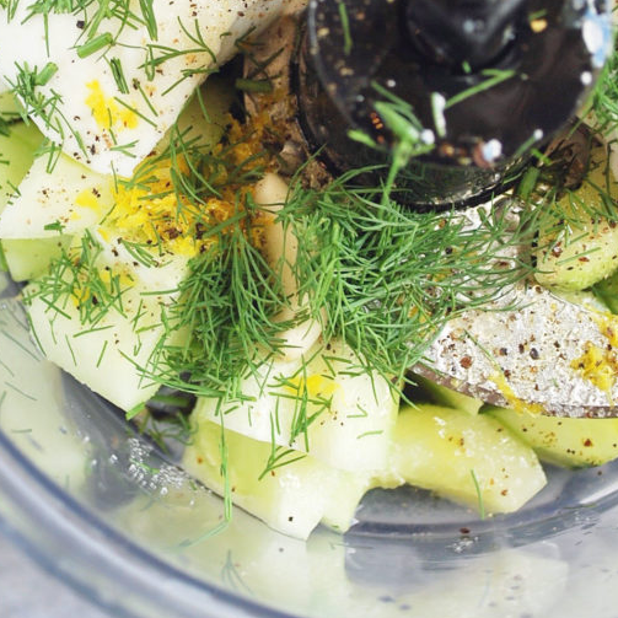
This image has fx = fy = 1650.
Question: Depth reading at the sliced cucumber at (317, 410)? [cm] Reply in plain English.
Answer: From the lens, the sliced cucumber at (317, 410) is about 25.7 cm away.

Question: Give me the direct distance from the sliced cucumber at (317, 410) to the spot at (246, 123). [cm] Reply in plain English.
Answer: In the real scene, the sliced cucumber at (317, 410) and the spot at (246, 123) are separated by 4.7 cm, point to point.

Question: What is the depth value of the spot at (323, 315)? [cm] Reply in plain English.
Answer: The camera sees the spot at (323, 315) at a depth of 25.8 cm.

